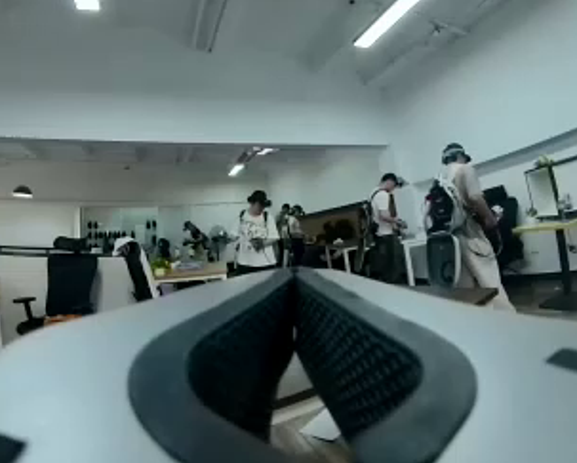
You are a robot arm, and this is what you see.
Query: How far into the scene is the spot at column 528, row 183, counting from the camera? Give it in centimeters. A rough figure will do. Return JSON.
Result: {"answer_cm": 224}
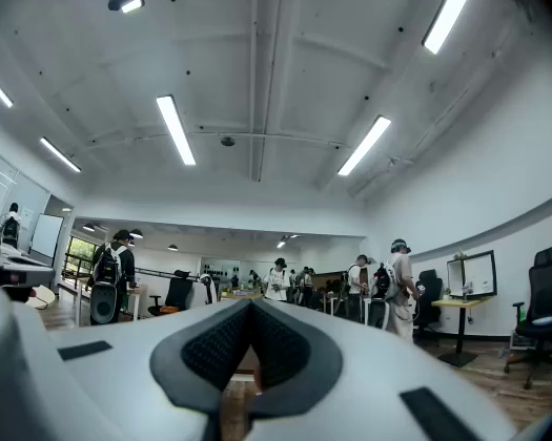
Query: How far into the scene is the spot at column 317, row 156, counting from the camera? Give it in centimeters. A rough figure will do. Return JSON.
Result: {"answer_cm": 312}
